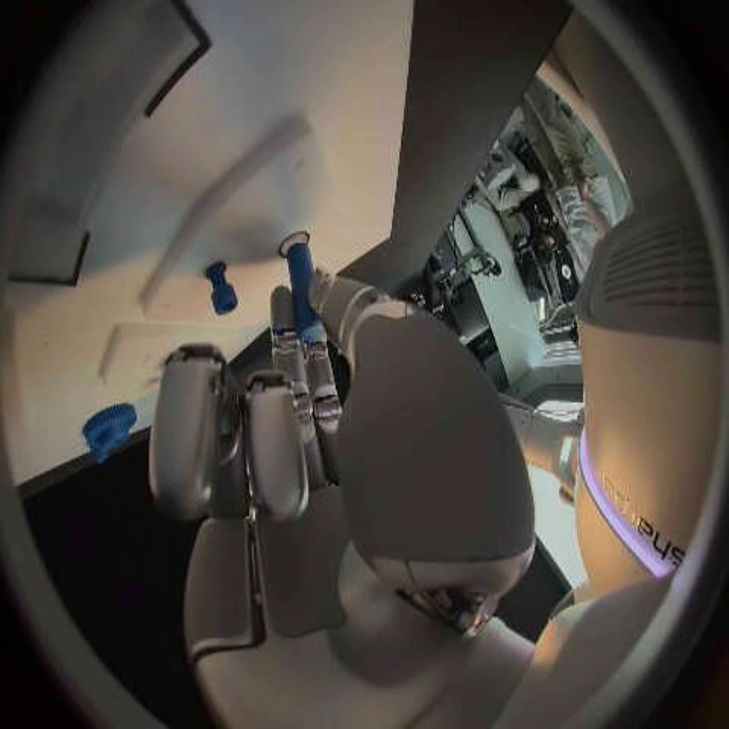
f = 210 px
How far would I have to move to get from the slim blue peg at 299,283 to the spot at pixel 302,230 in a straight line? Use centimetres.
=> It's about 2.8 centimetres.
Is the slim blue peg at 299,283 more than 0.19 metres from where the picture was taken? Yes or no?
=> no
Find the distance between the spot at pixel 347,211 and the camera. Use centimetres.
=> Depth: 13.1 centimetres.
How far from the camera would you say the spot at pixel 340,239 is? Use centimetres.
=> About 16.0 centimetres from the camera.
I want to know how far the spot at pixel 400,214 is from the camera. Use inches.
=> 7.2 inches from the camera.
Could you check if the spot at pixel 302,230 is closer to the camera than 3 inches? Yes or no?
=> no
